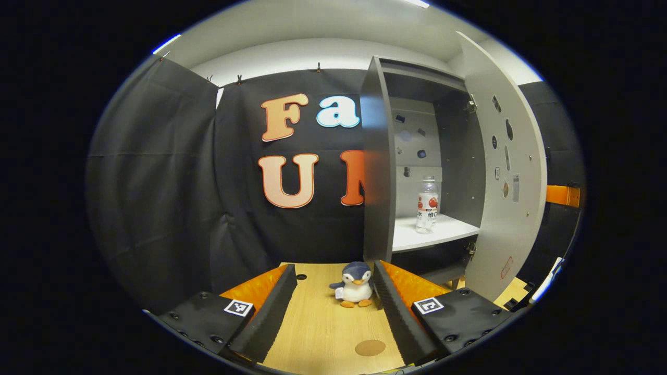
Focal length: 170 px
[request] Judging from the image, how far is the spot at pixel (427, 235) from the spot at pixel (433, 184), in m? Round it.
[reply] About 0.18m
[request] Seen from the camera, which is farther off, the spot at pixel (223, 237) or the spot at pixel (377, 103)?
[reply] The spot at pixel (223, 237)
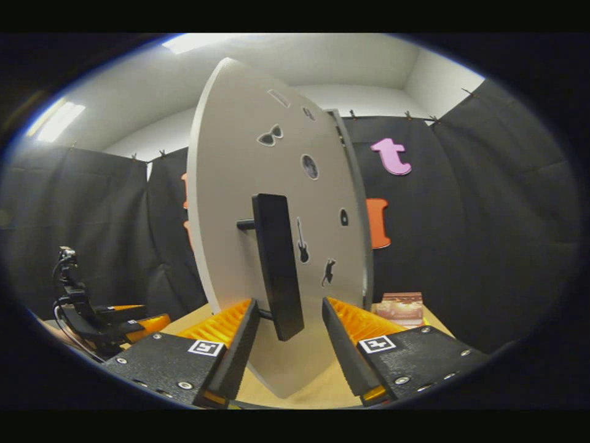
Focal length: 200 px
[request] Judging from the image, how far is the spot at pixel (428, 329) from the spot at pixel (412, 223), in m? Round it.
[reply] About 0.90m
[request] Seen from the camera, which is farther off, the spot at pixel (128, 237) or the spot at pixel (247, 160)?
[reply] The spot at pixel (128, 237)
